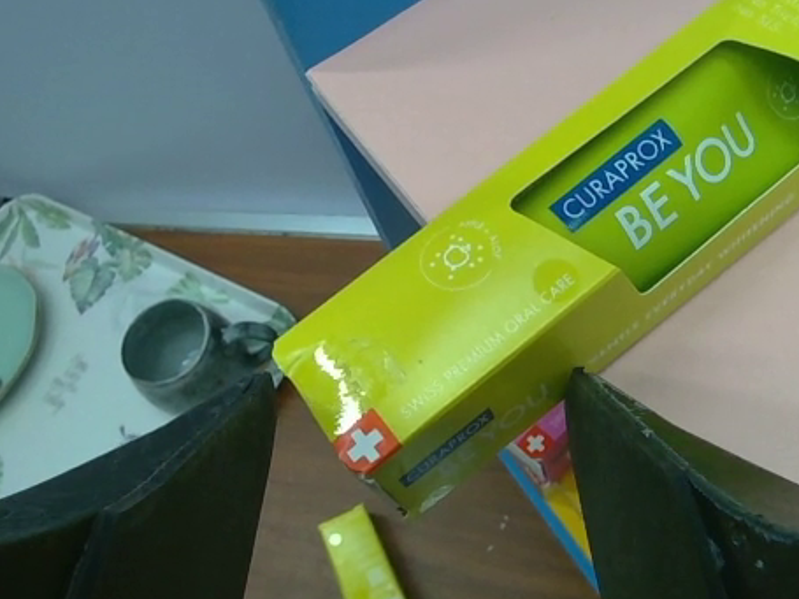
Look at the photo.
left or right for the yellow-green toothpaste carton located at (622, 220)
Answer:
For the yellow-green toothpaste carton located at (622, 220), it's right.
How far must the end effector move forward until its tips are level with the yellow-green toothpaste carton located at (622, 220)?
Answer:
1 inch.
